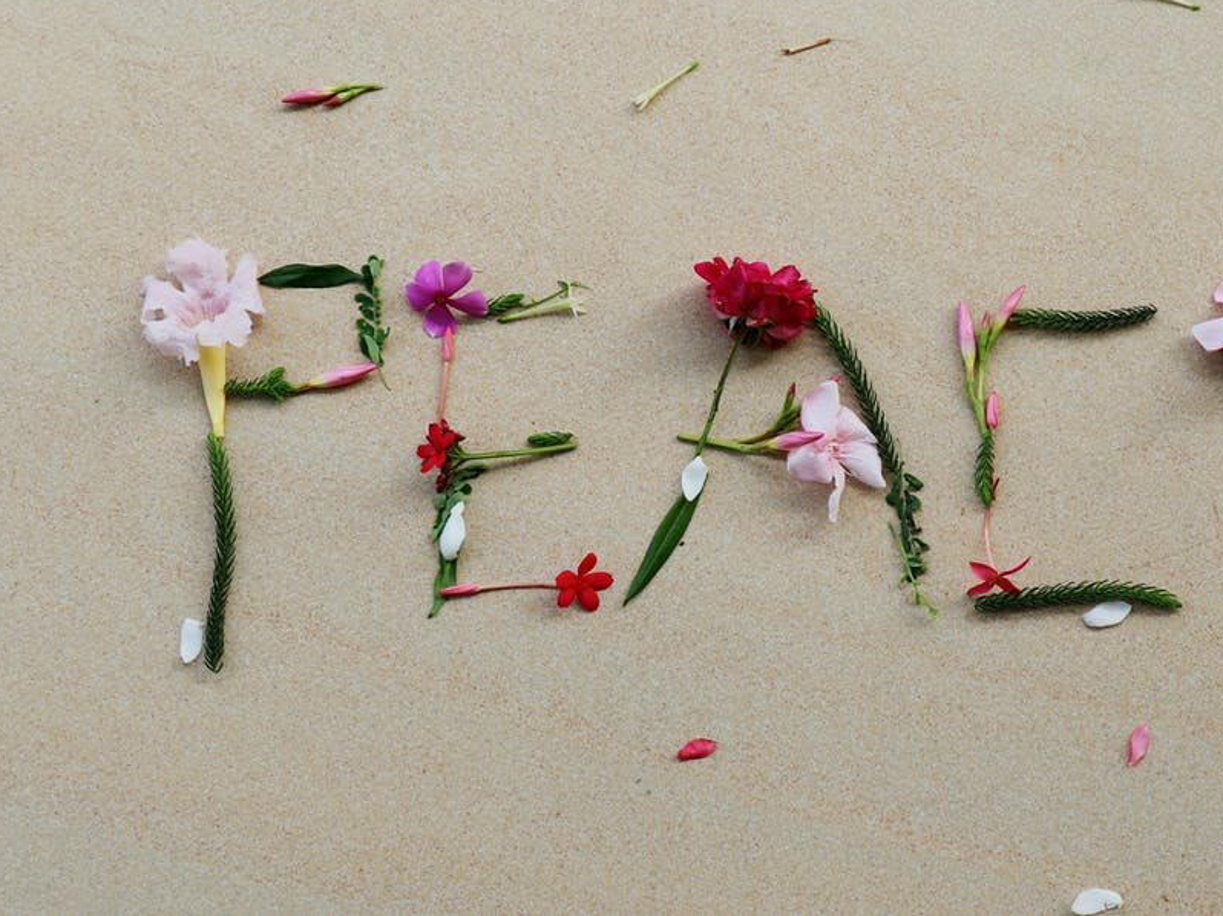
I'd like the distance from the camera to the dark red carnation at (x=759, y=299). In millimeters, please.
approximately 1127 mm
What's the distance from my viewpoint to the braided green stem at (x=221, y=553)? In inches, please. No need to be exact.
approximately 44 in
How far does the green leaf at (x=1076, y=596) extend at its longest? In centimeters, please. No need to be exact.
approximately 10 cm
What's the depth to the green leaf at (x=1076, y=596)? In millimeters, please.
approximately 1121 mm
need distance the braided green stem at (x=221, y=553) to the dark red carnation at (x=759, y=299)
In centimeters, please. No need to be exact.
approximately 28 cm
